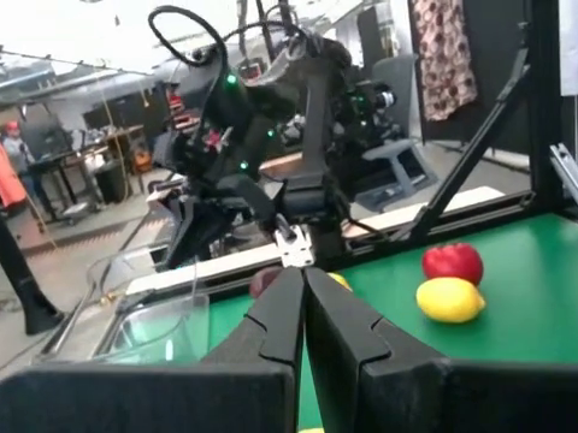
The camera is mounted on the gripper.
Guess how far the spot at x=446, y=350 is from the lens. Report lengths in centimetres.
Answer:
41.7 cm
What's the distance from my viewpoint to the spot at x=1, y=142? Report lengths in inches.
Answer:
171.7 in
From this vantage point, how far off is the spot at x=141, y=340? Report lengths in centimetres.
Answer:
57.0 cm
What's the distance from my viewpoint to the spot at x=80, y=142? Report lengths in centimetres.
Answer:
468.3 cm
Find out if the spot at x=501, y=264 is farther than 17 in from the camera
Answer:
yes
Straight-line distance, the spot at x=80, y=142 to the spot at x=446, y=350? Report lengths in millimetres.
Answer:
5184 mm
